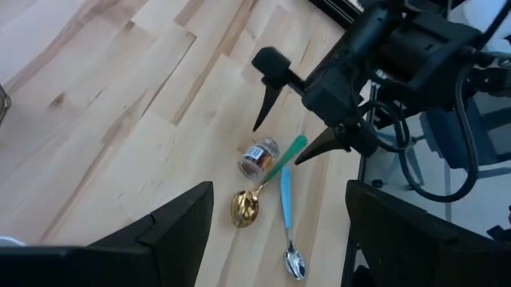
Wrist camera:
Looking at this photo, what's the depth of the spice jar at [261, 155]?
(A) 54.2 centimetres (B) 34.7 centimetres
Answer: B
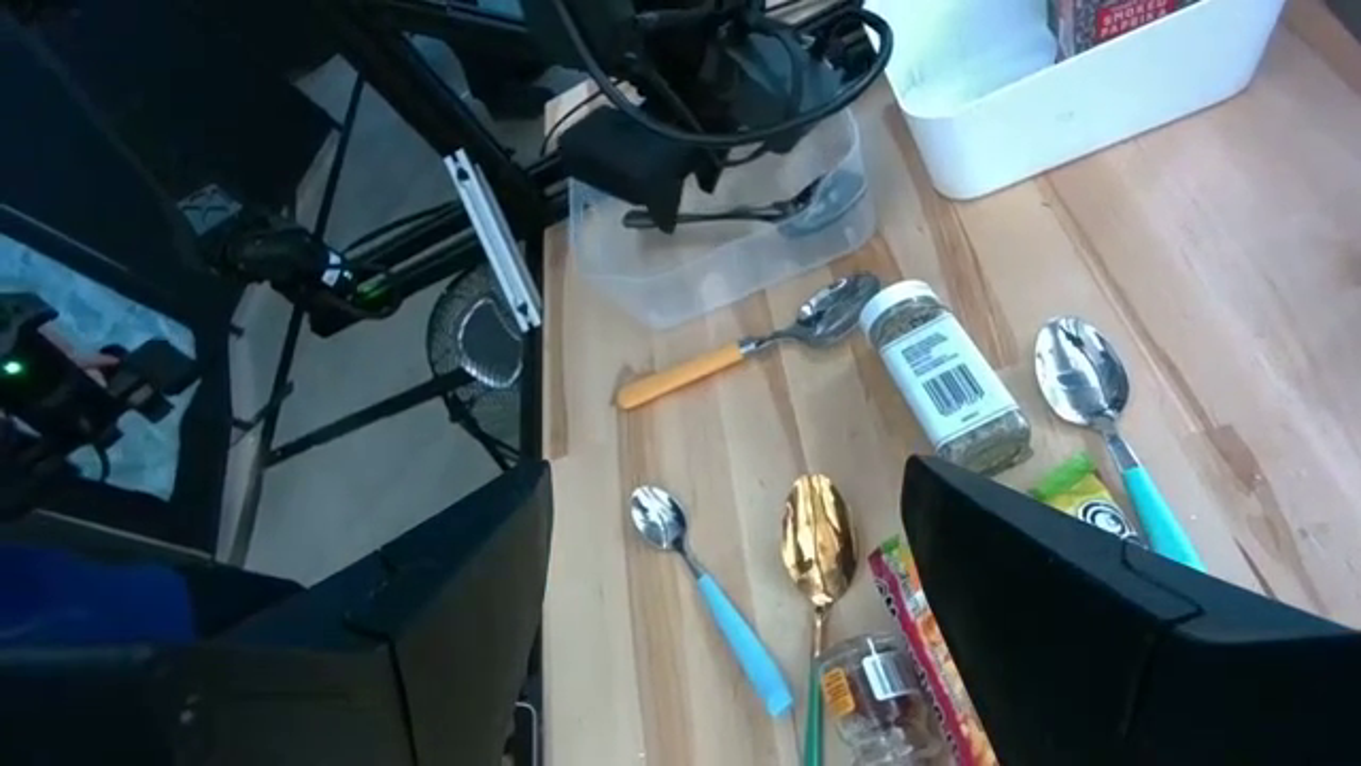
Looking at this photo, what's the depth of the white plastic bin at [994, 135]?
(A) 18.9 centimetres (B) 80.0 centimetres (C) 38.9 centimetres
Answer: C
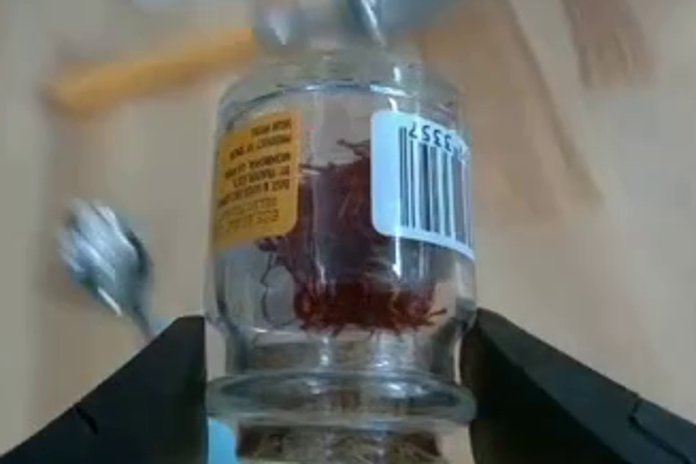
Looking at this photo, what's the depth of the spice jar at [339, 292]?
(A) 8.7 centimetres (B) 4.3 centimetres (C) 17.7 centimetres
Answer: A
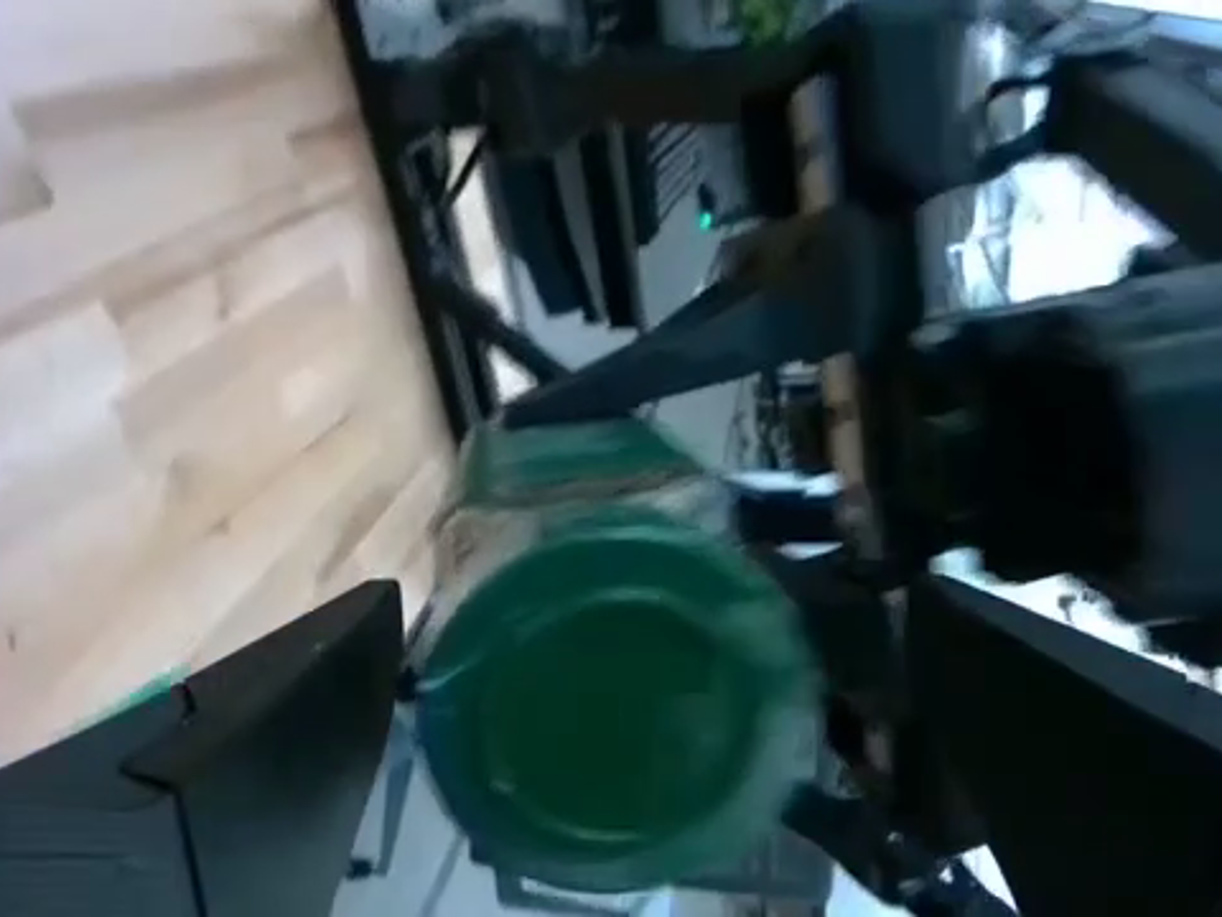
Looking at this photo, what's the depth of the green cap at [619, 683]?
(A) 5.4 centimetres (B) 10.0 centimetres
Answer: B
